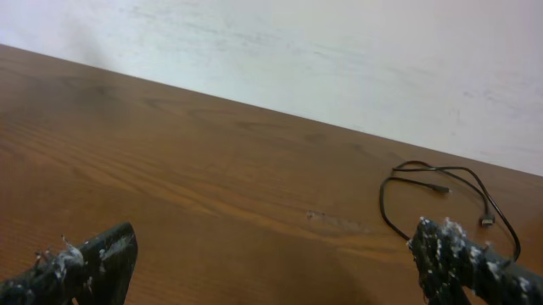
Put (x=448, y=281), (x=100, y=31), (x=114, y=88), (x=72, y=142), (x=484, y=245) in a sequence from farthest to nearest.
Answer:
(x=100, y=31), (x=114, y=88), (x=72, y=142), (x=484, y=245), (x=448, y=281)

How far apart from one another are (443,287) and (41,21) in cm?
86.9

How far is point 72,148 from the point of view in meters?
0.386

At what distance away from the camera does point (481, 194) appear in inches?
18.12

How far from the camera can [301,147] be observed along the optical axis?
49.5cm

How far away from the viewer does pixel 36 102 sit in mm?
475

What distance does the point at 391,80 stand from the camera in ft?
1.782

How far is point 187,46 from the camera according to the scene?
0.590 metres

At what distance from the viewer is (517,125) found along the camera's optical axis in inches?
21.11

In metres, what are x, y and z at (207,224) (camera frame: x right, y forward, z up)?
(-0.070, 0.313, -0.083)

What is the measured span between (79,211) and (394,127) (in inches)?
22.39

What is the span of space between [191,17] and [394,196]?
1.672 ft

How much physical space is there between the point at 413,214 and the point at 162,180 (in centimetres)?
35.0

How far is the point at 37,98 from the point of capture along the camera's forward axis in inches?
19.15

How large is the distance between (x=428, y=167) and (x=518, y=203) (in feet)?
0.472

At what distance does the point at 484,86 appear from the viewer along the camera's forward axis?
51.5 centimetres

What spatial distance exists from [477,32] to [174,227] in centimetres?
57.8

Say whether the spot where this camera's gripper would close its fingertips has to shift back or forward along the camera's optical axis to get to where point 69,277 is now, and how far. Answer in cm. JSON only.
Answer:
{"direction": "back", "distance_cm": 3.0}

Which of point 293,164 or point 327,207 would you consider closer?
point 327,207

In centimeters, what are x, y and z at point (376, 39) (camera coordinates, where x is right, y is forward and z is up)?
(20.1, 51.3, 21.0)

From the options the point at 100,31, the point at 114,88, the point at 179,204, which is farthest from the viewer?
the point at 100,31

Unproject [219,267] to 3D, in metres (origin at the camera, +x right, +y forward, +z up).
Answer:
(-0.049, 0.270, -0.114)

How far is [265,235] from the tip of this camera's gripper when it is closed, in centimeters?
22.7

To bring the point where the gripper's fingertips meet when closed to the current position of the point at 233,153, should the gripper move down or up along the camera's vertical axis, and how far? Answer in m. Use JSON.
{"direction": "up", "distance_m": 0.031}

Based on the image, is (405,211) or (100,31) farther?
(100,31)

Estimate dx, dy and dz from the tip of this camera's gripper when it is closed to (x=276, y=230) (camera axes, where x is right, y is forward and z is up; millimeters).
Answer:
(9, 227, -58)

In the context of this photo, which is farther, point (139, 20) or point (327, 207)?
point (139, 20)
